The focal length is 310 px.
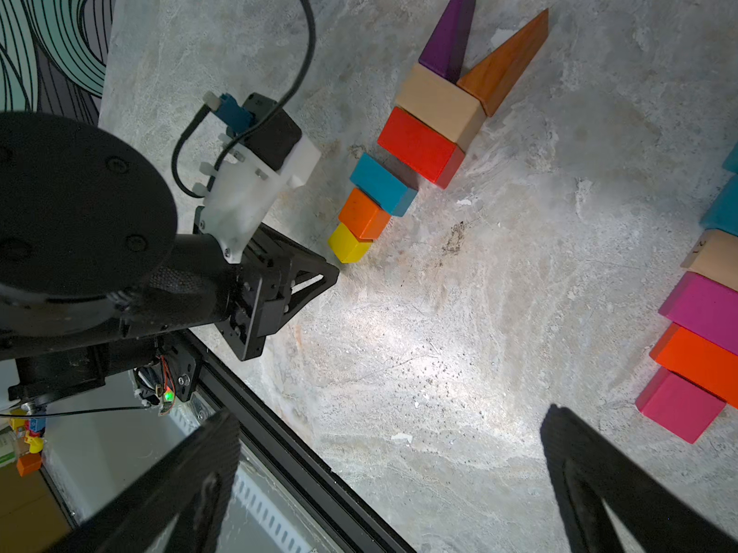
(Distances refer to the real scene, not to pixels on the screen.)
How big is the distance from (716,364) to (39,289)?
314 millimetres

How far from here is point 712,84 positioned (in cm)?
17.1

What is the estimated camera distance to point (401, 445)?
0.278m

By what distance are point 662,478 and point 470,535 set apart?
14.4 centimetres

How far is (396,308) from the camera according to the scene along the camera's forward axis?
0.273 meters

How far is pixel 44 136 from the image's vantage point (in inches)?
4.43

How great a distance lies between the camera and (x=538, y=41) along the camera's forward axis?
205mm

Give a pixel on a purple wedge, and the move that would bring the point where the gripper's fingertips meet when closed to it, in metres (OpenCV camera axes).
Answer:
(448, 38), offset (0.052, -0.210, 0.124)

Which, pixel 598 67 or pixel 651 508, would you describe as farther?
pixel 598 67

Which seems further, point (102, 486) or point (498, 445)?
point (102, 486)

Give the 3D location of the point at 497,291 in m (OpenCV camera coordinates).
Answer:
(0.099, 0.011, 0.233)

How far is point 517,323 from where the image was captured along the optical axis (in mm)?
227

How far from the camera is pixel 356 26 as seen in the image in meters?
0.278

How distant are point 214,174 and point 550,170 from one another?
0.746 feet

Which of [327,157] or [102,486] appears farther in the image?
[102,486]

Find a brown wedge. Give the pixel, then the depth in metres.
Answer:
(504,62), 0.204 metres

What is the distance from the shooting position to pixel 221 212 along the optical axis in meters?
0.201

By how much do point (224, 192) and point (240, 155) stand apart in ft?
0.078

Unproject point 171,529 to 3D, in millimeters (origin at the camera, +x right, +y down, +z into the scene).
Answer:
(-50, 61, 83)
